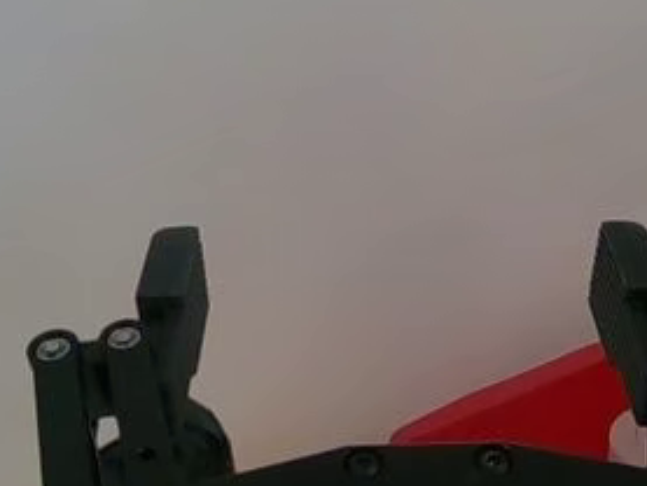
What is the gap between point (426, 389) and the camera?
1.736 ft

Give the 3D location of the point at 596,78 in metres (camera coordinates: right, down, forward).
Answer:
(0.155, -0.094, 0.507)

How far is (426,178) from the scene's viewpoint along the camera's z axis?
482 millimetres

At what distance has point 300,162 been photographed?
0.45 m

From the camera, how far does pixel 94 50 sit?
0.39m

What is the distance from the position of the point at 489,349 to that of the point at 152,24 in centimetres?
27.6

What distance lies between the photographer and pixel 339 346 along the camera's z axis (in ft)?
1.61

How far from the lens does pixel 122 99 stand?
0.40m

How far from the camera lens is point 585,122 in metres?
0.52

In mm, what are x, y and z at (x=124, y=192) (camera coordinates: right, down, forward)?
(-87, -23, 412)

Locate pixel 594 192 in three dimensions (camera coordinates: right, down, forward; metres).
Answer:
(0.162, -0.030, 0.539)

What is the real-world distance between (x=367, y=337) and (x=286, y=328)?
50 millimetres

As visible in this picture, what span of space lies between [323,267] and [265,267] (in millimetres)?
33

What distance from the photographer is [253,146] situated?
431 mm

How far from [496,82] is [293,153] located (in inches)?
4.71

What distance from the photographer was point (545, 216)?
1.732ft

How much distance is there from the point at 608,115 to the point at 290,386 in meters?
0.24

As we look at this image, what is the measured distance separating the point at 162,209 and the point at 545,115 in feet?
0.71
